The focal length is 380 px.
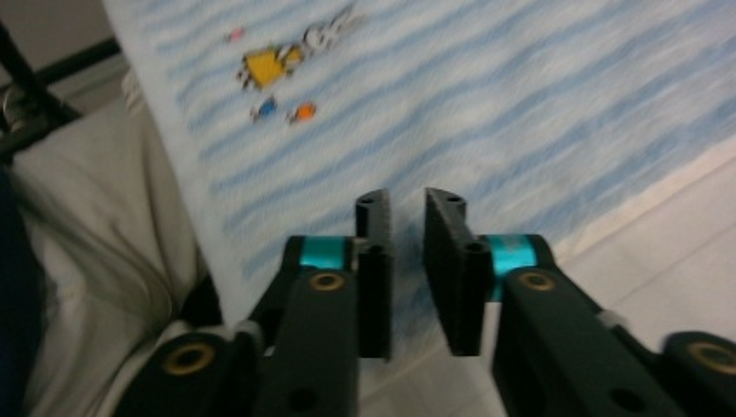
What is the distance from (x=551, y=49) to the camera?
6.12 inches

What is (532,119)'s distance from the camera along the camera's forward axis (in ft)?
0.486

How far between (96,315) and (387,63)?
24.7cm

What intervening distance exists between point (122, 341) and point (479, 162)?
263mm

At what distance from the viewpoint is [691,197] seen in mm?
133

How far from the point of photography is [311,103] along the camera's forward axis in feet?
0.517

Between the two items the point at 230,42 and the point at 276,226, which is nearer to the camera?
the point at 276,226

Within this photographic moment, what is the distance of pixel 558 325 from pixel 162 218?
314mm

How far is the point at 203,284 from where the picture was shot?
0.318 m

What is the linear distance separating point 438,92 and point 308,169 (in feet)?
0.202

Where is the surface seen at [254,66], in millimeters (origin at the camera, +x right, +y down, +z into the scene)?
(-51, -63, 168)

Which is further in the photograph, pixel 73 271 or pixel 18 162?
pixel 18 162

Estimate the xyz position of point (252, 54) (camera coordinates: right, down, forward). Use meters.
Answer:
(-0.052, -0.070, 0.171)

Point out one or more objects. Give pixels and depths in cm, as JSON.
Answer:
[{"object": "towel", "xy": [485, 96], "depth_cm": 15.3}]

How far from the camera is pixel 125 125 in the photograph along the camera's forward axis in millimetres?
317

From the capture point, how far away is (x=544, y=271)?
0.228 feet

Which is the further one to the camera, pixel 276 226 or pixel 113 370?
pixel 113 370

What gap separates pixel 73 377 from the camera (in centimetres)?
23.4
